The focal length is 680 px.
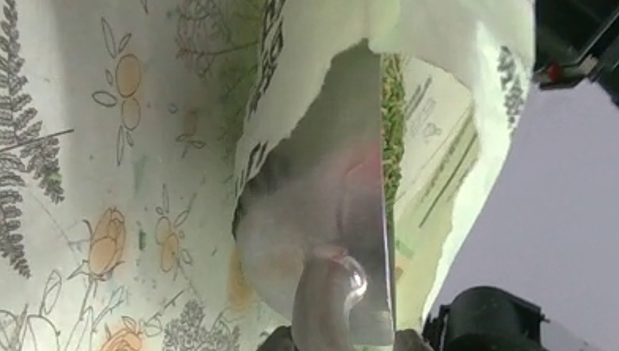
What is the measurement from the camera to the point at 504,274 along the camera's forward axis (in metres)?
0.838

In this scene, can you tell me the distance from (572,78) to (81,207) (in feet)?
1.021

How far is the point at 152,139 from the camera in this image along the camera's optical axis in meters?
0.199

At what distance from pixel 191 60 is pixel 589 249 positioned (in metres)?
0.705

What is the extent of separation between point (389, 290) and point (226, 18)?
13.4cm

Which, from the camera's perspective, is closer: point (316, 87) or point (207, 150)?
point (316, 87)

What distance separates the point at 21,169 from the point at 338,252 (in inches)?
2.70

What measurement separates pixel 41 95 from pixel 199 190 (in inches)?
3.60

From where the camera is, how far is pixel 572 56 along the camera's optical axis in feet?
1.188

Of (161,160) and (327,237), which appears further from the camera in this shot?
(161,160)

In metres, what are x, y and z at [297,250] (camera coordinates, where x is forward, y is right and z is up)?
(0.158, -0.003, -0.018)

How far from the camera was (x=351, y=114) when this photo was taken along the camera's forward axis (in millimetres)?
160

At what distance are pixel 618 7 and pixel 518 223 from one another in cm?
49.9

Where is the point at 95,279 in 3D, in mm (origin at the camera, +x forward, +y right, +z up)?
(176, -55, -27)

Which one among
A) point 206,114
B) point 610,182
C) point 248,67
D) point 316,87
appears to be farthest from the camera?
point 610,182

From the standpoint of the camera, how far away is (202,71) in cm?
22.9

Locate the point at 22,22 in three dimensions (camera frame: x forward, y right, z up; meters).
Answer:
(0.142, -0.056, 0.030)

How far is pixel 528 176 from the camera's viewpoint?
80.2 cm

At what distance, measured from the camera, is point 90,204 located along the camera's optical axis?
0.562ft

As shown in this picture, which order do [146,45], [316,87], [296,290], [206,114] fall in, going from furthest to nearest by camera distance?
[206,114] > [146,45] > [316,87] > [296,290]

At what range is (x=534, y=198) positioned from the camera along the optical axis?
807mm

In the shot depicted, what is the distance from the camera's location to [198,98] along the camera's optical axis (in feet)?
0.746

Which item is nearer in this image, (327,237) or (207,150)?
(327,237)
